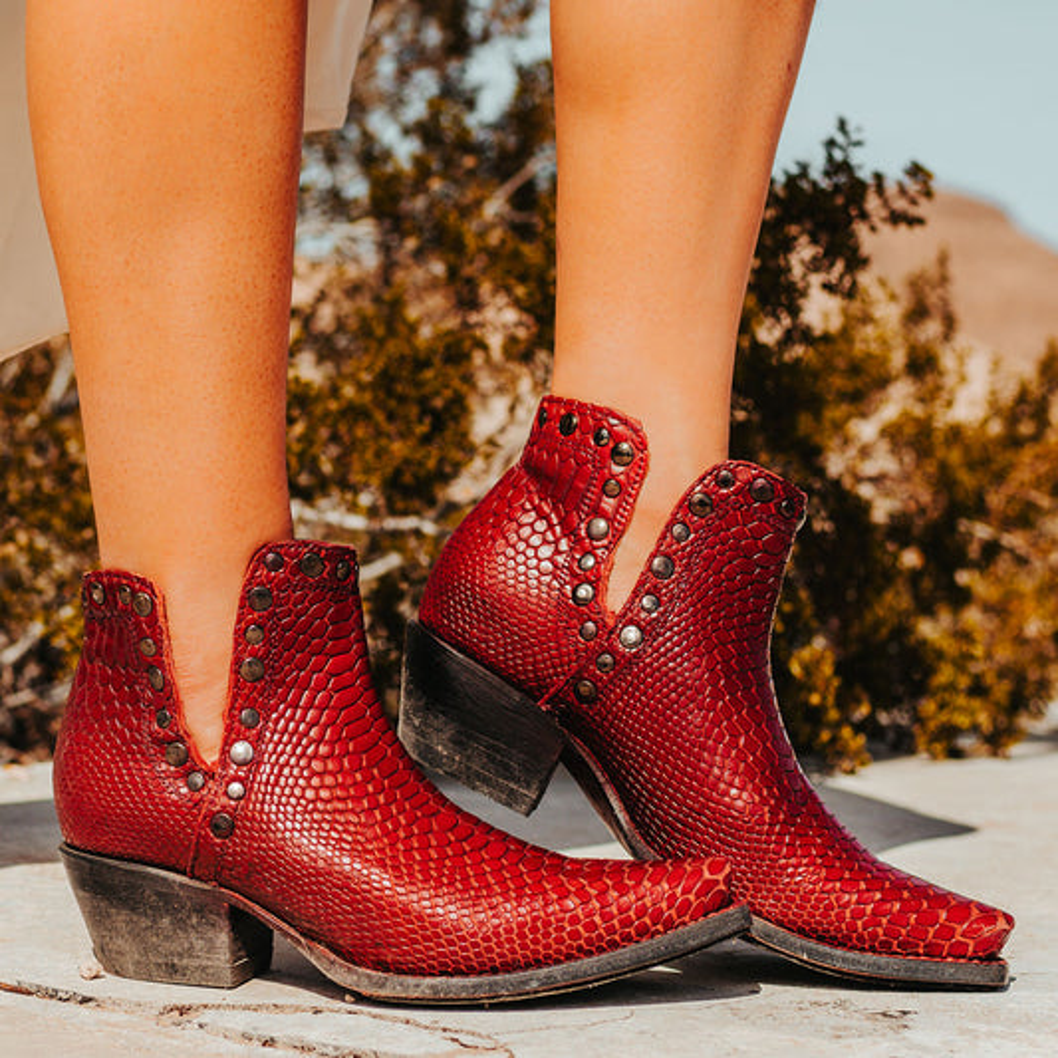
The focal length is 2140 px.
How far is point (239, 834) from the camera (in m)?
0.88
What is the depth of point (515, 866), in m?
0.88
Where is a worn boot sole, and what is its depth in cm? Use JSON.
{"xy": [245, 929], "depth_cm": 89.6}
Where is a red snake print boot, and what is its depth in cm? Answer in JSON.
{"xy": [324, 822], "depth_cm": 87.8}
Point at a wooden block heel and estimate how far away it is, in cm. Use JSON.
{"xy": [165, 924], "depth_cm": 88.7}
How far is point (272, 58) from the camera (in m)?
0.88
